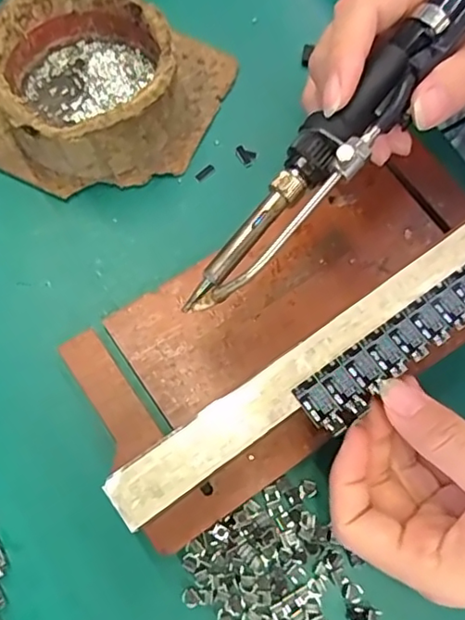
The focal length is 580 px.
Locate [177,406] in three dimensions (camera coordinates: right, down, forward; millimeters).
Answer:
(-24, 42, 247)

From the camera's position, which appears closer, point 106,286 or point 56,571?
point 56,571

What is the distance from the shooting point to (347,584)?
0.226m

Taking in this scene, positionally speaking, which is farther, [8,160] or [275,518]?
[8,160]

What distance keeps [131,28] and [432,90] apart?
15.6 centimetres

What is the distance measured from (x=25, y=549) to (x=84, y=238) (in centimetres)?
14.0

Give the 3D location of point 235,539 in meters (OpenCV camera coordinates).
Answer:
(0.001, 0.094, 0.232)

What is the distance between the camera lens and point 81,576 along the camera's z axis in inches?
9.09

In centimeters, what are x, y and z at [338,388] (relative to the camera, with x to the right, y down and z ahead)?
(4.0, 3.0, 21.8)

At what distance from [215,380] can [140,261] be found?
2.72 inches

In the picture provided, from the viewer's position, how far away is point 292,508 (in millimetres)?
236

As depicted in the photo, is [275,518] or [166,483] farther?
[275,518]

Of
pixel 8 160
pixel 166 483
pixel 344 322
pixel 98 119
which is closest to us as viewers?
pixel 166 483

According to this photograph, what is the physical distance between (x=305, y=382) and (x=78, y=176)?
14.9 centimetres

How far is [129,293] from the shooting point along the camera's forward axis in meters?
0.272

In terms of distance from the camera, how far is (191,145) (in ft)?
0.975

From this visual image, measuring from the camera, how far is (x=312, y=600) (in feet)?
0.735

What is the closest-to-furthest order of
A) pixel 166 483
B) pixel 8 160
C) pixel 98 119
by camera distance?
pixel 166 483
pixel 98 119
pixel 8 160

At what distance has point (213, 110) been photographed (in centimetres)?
30.4

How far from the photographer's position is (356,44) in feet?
0.726

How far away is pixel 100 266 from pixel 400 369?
14.4 cm

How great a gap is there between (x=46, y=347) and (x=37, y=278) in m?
0.034

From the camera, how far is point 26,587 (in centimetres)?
22.8
